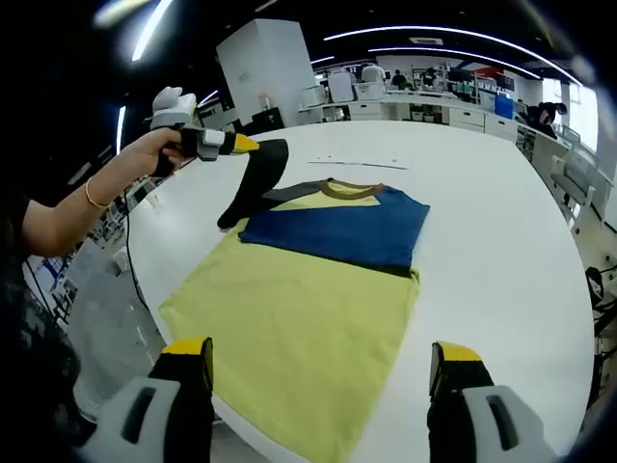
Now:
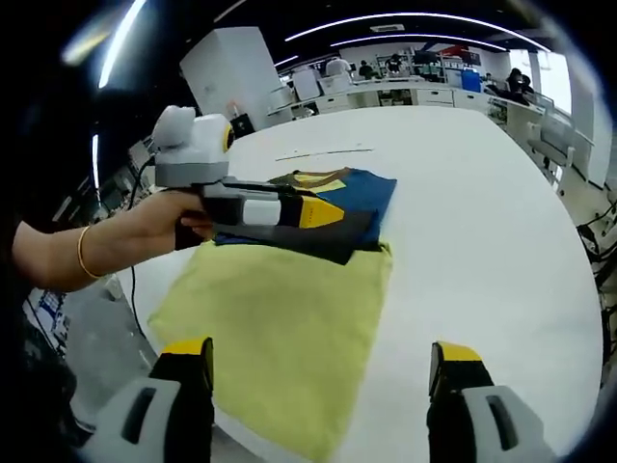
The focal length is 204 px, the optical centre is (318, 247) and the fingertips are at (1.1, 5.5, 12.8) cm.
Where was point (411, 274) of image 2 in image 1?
[434, 303]
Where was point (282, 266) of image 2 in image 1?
[310, 275]
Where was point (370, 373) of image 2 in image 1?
[388, 393]
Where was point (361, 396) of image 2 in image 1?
[376, 414]
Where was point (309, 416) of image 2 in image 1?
[321, 426]
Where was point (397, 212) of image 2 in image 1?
[428, 240]
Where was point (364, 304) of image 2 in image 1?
[389, 325]
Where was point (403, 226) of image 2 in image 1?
[432, 253]
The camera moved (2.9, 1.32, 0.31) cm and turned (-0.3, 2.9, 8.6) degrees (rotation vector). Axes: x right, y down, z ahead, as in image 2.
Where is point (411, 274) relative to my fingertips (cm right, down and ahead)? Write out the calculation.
In image 1: (434, 303)
Lens distortion: too large to triangulate
Depth ≈ 20.1 cm
Right of the camera ≈ 10.0 cm
Down from the camera ≈ 2.9 cm
From the fingertips = (right, down, depth) - fingertips = (10.0, 2.9, 20.1) - (1.1, 5.5, 12.8) = (8.9, -2.6, 7.3) cm
Is that point where the fingertips would close? no
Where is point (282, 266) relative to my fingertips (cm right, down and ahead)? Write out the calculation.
In image 1: (310, 275)
Lens distortion: small
Corrected for the turn = (310, 275) rotated by (0.3, -2.9, -8.6) degrees = (304, 276)
Parallax in x = 304 - 282 = 22 px
Pixels from centre = 304 - 318 = -14 px
Depth = (focal length × move right - pixels from centre × move ahead) / parallax = (204 × 2.9 - (-14) × 0.31) / 22 = (591.6 - (-4.34)) / 22 = 595.94 / 22 = 27.1 cm
Right of the camera = (x - centre x) × depth / focal length = (282 - 318) × 27.1 / 204 = -4.8 cm
Down from the camera = (y - centre y) × depth / focal length = (266 - 247) × 27.1 / 204 = 2.5 cm
From the fingertips = (right, down, depth) - fingertips = (-4.8, 2.5, 27.1) - (1.1, 5.5, 12.8) = (-5.9, -3.0, 14.3) cm
Is that point where the fingertips would close? no
